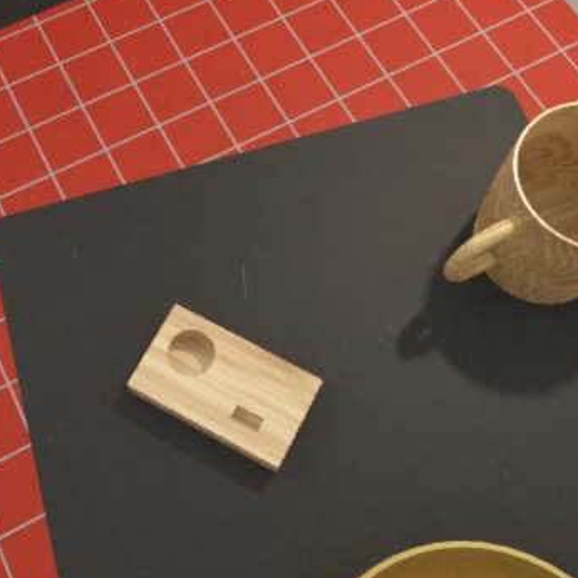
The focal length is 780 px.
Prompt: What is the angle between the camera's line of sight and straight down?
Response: Approx. 21°

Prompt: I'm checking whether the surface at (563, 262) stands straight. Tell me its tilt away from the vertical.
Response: Approx. 1°

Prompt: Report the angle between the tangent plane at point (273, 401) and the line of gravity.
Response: Approx. 90°

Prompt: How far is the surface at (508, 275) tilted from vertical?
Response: Approx. 5°

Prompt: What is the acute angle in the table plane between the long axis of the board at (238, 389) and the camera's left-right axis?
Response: Approx. 27°

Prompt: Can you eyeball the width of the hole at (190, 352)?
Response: Approx. 3 centimeters

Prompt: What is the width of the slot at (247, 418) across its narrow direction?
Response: Approx. 1 centimeter

